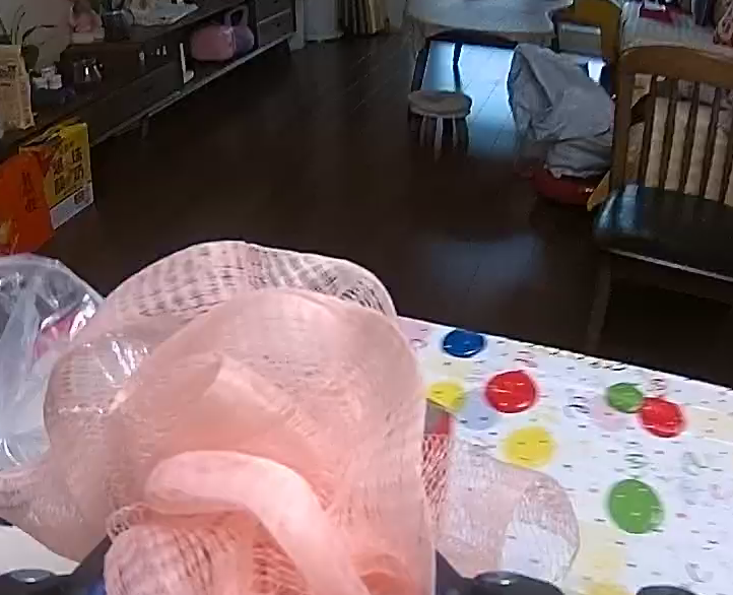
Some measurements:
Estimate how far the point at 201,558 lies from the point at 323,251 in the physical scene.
7.3 ft

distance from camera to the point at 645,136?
5.5 ft

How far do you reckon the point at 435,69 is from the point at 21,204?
7.5 ft

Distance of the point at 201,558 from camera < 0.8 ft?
Yes

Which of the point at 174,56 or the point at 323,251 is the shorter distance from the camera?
The point at 323,251

